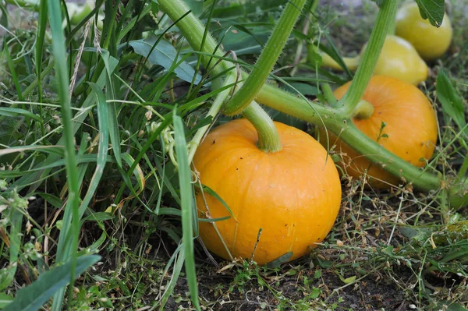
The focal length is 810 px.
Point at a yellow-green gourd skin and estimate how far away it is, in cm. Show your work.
Location: (390, 61)
Opposite edges: (321, 56), (427, 65)
Span in pixels = √((427 - 321)² + (65 - 56)²) = 106 px
Actual span ≈ 19.0 cm
Depth = focal length · actual span / span in pixels = 810 · 19.0 / 106 = 145.2 cm
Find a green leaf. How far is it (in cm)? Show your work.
Location: (164, 57)
Opposite edges: (133, 40), (200, 79)
Span in pixels = √((200 - 133)² + (79 - 40)²) = 78 px
Actual span ≈ 10.6 cm
Depth = focal length · actual span / span in pixels = 810 · 10.6 / 78 = 110.1 cm
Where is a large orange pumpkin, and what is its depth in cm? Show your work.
Location: (265, 192)
Opposite edges: (193, 163), (335, 217)
Span in pixels = √((335 - 193)² + (217 - 163)²) = 152 px
Actual span ≈ 20.1 cm
Depth = focal length · actual span / span in pixels = 810 · 20.1 / 152 = 107.1 cm
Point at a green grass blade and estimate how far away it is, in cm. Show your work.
Location: (101, 148)
Opposite edges: (80, 217), (97, 86)
Span in pixels = √((97 - 80)² + (217 - 86)²) = 132 px
Actual span ≈ 14.9 cm
Depth = focal length · actual span / span in pixels = 810 · 14.9 / 132 = 91.4 cm
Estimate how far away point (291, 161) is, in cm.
109.5
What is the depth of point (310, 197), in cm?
107.8
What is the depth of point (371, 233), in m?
1.190
